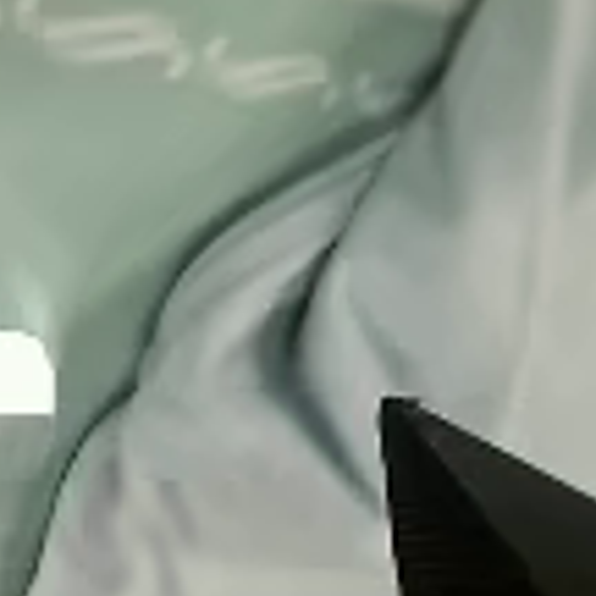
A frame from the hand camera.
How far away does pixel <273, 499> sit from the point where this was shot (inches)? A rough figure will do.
about 12 in
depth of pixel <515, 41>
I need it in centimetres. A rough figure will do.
about 27 cm
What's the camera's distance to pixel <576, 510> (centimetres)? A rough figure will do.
about 10 cm
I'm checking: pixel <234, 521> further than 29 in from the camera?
no
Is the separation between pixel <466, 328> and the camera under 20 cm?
no
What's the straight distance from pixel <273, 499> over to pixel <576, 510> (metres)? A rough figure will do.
about 0.21 m
